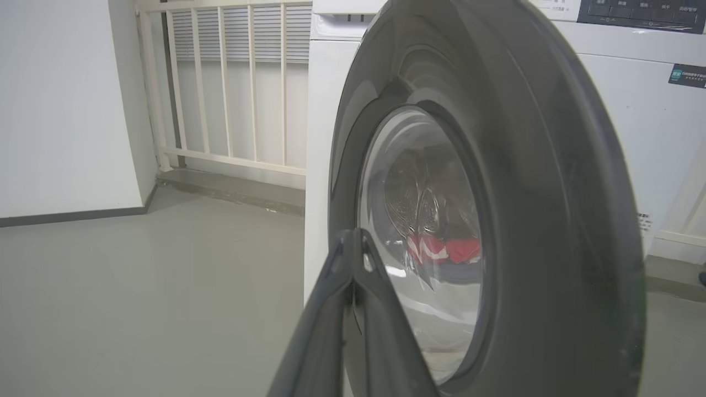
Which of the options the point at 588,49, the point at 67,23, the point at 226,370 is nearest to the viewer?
the point at 588,49

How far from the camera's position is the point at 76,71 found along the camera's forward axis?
3.573ft

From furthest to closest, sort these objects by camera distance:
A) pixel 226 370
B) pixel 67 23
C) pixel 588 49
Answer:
pixel 67 23 > pixel 226 370 > pixel 588 49

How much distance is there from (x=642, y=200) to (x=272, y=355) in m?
0.789

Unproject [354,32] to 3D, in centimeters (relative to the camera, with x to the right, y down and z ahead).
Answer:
(0.2, -25.7, 42.6)

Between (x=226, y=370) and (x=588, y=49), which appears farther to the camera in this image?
(x=226, y=370)

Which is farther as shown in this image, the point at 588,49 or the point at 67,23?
the point at 67,23

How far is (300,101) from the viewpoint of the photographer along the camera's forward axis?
1224 mm

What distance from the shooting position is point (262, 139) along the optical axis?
1.340 m

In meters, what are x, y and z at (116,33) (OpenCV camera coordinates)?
(-1.045, -0.705, 1.119)

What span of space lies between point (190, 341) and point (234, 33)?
1.220m

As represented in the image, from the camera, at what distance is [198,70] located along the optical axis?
1.276 metres

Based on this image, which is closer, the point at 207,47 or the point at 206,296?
the point at 206,296

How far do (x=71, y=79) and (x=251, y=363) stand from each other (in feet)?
4.628

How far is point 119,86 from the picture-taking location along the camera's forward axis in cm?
115.7

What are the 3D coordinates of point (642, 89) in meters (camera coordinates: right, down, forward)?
(0.397, -0.142, 0.344)

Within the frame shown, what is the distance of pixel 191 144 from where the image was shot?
1.443m

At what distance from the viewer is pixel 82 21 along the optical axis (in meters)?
1.048

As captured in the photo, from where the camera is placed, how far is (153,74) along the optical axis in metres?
1.336

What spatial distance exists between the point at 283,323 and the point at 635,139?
83.8 cm

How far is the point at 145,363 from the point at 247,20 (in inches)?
50.51

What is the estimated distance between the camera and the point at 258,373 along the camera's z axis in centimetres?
61.8

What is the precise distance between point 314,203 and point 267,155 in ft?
3.000
